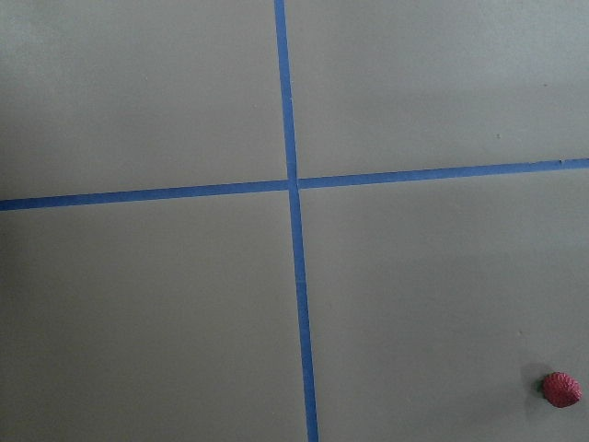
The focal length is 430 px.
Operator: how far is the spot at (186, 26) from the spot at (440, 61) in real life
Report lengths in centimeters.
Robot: 25.1 centimeters.
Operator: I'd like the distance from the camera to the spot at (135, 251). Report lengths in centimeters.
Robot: 40.3 centimeters.
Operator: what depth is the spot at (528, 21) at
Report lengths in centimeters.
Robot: 42.7 centimeters.
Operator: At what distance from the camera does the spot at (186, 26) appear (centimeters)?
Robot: 41.5 centimeters.
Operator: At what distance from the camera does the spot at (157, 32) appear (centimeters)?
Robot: 41.4 centimeters.
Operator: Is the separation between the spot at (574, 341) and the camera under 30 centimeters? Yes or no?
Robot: No.
